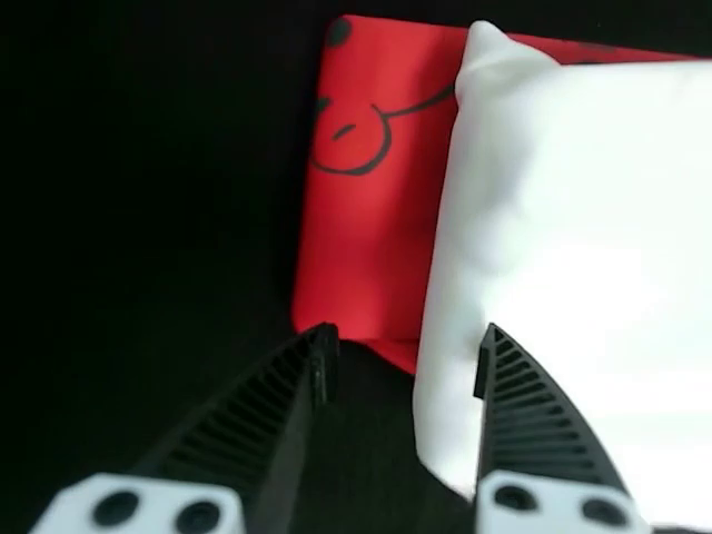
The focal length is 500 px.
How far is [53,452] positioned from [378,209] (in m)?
0.14

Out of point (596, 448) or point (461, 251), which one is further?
point (461, 251)

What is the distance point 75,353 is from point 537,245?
0.16 meters

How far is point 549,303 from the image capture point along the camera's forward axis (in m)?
0.15

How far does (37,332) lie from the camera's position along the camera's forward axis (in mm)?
178

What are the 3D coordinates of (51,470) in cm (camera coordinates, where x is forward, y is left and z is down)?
(17.9, 11.3, 7.3)

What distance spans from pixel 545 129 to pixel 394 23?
6.4 cm

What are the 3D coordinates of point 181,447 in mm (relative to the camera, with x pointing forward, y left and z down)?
(89, 33, 32)

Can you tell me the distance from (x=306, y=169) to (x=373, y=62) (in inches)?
1.67

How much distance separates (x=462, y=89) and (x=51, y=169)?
0.472ft

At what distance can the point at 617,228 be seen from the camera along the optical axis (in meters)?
0.15

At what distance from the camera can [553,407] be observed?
3.82 inches

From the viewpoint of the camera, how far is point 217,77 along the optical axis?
179mm

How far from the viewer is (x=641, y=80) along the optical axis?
0.482 feet

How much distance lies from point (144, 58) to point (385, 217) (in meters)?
0.10

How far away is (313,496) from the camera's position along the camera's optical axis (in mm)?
183

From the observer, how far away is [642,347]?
0.16 metres

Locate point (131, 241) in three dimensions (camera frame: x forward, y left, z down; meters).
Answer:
(0.179, 0.084, -0.009)

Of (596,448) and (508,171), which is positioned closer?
(596,448)

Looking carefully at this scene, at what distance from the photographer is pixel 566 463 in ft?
0.28

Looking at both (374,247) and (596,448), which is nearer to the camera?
(596,448)
